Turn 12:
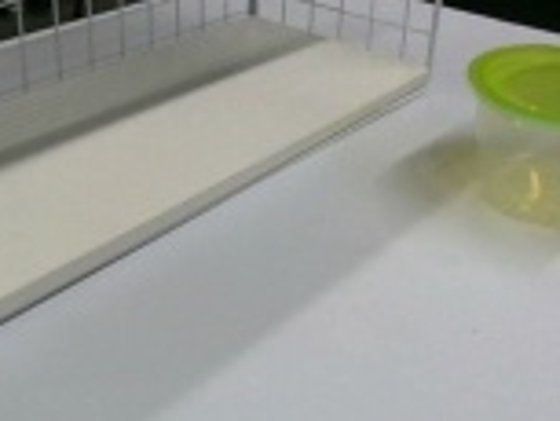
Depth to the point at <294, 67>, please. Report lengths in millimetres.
about 515 millimeters

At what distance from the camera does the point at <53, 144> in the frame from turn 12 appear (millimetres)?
about 406 millimeters

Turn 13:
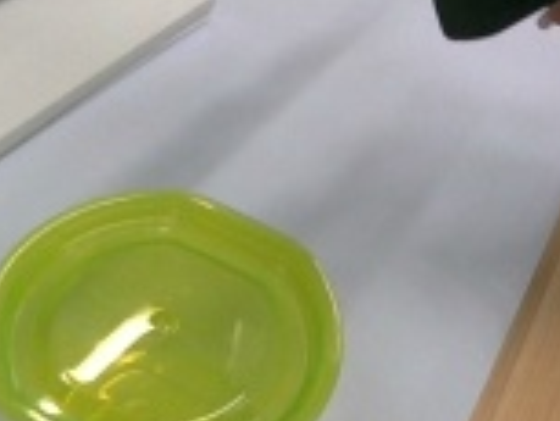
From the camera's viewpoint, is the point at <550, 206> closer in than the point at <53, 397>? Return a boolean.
false

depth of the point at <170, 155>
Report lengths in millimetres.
about 380 millimeters

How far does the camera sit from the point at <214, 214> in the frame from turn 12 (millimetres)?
about 385 millimeters

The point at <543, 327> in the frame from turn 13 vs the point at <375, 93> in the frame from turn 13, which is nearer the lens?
the point at <543, 327> in the frame from turn 13

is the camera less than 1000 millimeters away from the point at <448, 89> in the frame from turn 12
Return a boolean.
true

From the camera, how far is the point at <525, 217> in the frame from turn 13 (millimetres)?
about 392 millimeters

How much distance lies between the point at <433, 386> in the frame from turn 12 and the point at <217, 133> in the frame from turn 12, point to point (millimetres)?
about 191 millimeters

